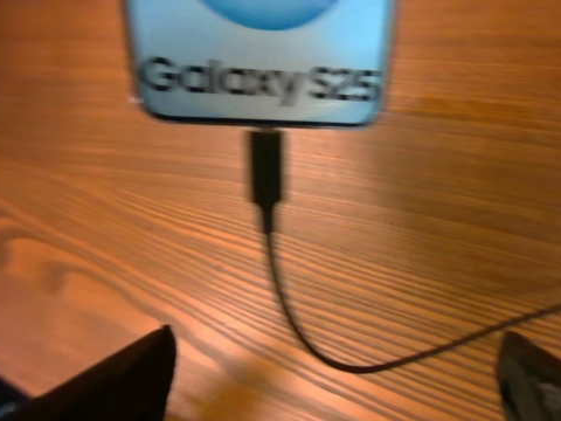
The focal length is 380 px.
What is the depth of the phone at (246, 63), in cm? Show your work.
Physical size ≈ 6.6 cm
Opposite edges: (131, 63), (387, 63)
Size in the image = 387 - 131 = 256 px
Depth = focal length × physical size / size in the image = 380 × 6.6 / 256 = 9.8 cm
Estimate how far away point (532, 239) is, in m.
0.26
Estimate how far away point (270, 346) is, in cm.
34.9
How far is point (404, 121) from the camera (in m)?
0.30
